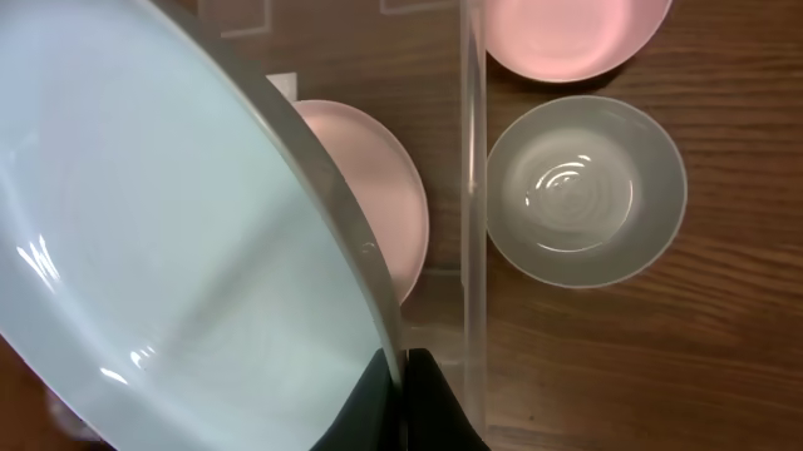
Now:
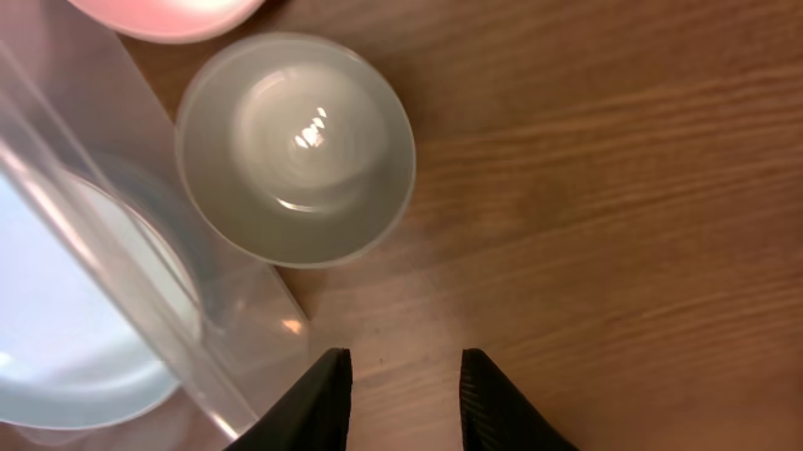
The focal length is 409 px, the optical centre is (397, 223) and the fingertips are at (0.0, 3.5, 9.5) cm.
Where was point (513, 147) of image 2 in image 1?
[755, 264]
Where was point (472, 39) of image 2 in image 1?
[748, 160]
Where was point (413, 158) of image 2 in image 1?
[665, 244]
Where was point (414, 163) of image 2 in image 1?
[663, 247]
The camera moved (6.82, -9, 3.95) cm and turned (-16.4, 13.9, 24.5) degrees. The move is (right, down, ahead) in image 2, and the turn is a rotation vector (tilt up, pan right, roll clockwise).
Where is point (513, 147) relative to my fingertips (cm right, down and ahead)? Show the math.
Match in image 1: (755, 264)
Lens distortion: small
Without the rotation = (755, 264) rotated by (16.4, -13.9, -24.5) degrees = (588, 33)
Shift in y = 33 - 147 = -114 px
Pixels from centre = 33 - 223 = -190 px
Depth = (focal length * move down - pixels from centre * move ahead) / shift = (409 * (-9) - (-190) * 3.95) / (-114) = (-3681 - (-750.5)) / (-114) = -2930.5 / (-114) = 25.7 cm
Right of the camera = (x - centre x) * depth / focal length = (513 - 397) * 25.7 / 409 = 7.3 cm
Down from the camera = (y - centre y) * depth / focal length = (147 - 223) * 25.7 / 409 = -4.8 cm
From the fingertips = (right, down, depth) - fingertips = (7.3, -4.8, 25.7) - (0.0, 3.5, 9.5) = (7.3, -8.3, 16.2) cm
Is that point where the fingertips would close? no
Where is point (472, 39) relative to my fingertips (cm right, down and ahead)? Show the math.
Match in image 1: (748, 160)
Lens distortion: small
Without the rotation = (748, 160) rotated by (16.4, -13.9, -24.5) degrees = (560, -68)
Shift in y = -68 - 39 = -107 px
Pixels from centre = -68 - 223 = -291 px
Depth = (focal length * move down - pixels from centre * move ahead) / shift = (409 * (-9) - (-291) * 3.95) / (-107) = (-3681 - (-1149.45)) / (-107) = -2531.55 / (-107) = 23.7 cm
Right of the camera: about 4.3 cm
Down from the camera: about -10.8 cm
From the fingertips = (right, down, depth) - fingertips = (4.3, -10.8, 23.7) - (0.0, 3.5, 9.5) = (4.3, -14.3, 14.2) cm
Is that point where the fingertips would close? no
